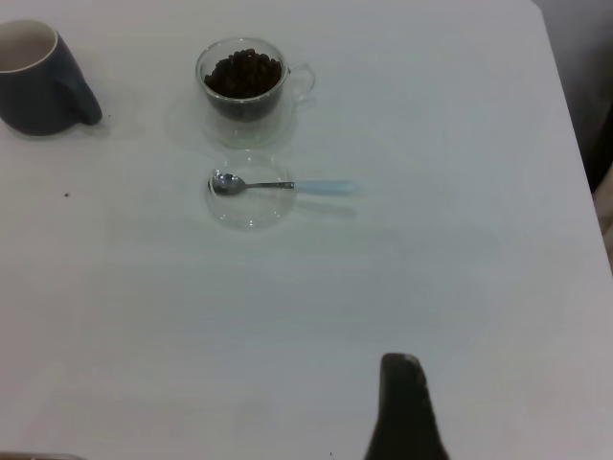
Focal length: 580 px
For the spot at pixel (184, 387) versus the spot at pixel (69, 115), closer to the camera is the spot at pixel (184, 387).
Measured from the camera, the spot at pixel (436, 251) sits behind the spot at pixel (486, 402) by 7 cm.
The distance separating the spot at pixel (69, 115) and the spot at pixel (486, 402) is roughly 47 cm.
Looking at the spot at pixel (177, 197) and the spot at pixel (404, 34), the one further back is the spot at pixel (404, 34).
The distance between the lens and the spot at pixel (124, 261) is 53 cm.
